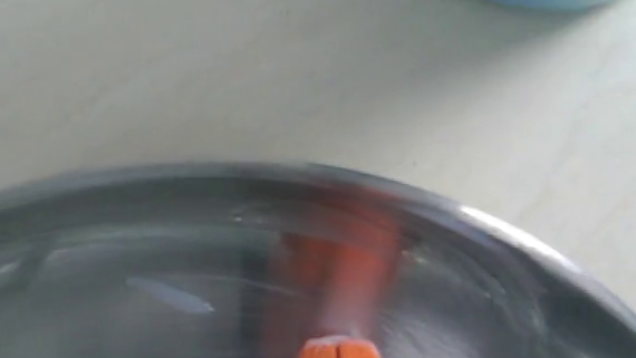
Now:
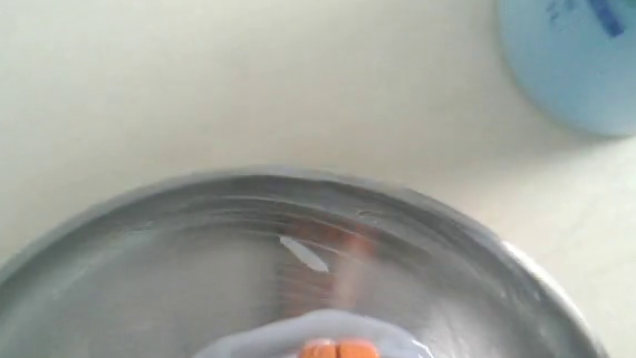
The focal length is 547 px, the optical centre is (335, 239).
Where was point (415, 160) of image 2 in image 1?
[306, 113]
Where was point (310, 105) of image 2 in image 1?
[125, 67]
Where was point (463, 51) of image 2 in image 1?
out of view
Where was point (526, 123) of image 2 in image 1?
[455, 19]
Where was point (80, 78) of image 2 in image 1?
out of view
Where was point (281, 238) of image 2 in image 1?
[129, 280]
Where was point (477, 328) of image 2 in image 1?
[456, 338]
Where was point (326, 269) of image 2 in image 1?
[211, 308]
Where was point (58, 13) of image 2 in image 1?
out of view
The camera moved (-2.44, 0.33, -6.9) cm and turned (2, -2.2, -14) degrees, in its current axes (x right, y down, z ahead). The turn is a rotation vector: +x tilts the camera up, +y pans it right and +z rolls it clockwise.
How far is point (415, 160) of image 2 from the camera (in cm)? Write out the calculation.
In image 1: (306, 113)
Lens distortion: small
Without the rotation = (306, 113) rotated by (-2, 2.2, 14) degrees = (356, 132)
Shift in x = 356 - 415 = -59 px
Pixels from centre = 356 - 335 = 21 px
Depth = (focal length · move right - pixels from centre · move ahead) / shift = (547 · (-2.44) - 21 · (-6.9)) / (-59) = (-1334.68 - (-144.9)) / (-59) = -1189.78 / (-59) = 20.2 cm
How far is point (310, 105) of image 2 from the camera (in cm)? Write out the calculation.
In image 1: (125, 67)
Lens distortion: small
Without the rotation = (125, 67) rotated by (-2, 2.2, 14) degrees = (195, 48)
Shift in x = 195 - 310 = -115 px
Pixels from centre = 195 - 335 = -140 px
Depth = (focal length · move right - pixels from centre · move ahead) / shift = (547 · (-2.44) - (-140) · (-6.9)) / (-115) = (-1334.68 - 966) / (-115) = -2300.68 / (-115) = 20.0 cm
